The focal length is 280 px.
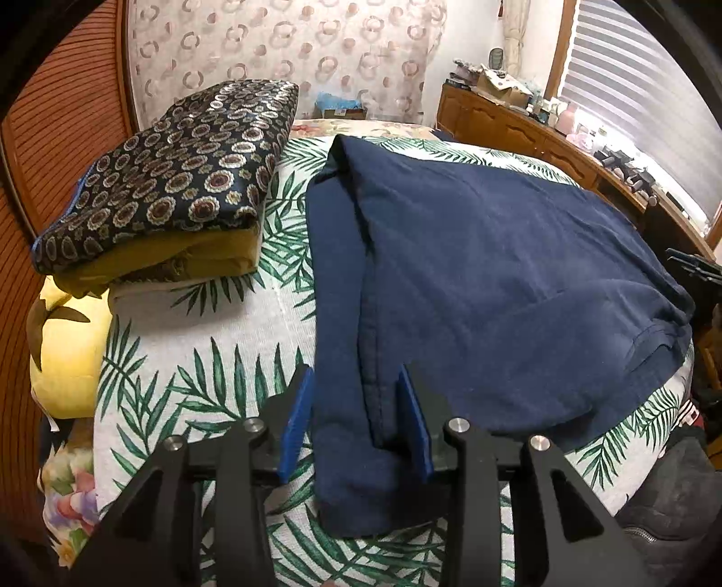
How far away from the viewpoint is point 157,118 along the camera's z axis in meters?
1.266

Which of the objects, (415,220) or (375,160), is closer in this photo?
(415,220)

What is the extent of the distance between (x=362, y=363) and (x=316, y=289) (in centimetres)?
5.6

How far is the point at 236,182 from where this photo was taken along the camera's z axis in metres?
0.123

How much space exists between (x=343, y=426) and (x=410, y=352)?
0.156ft

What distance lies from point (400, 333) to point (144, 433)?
0.145 metres

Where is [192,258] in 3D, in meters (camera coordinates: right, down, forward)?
(-0.097, -0.025, 0.141)

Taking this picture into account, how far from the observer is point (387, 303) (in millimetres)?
146

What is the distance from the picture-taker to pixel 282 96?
23.6 centimetres

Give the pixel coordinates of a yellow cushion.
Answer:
(67, 342)

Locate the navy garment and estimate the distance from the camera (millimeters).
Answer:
[496,280], 159 millimeters

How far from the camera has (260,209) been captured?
5.58 inches

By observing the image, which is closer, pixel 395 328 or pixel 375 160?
pixel 395 328

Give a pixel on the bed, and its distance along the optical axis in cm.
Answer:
(235, 388), 12.4 cm

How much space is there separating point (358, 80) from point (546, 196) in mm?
1961

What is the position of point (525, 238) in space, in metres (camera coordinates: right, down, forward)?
(0.142, -0.052, 0.201)

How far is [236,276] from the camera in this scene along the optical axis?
0.168 meters

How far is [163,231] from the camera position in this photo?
0.379 feet

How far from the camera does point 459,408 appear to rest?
0.115m

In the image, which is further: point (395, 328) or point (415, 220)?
point (415, 220)
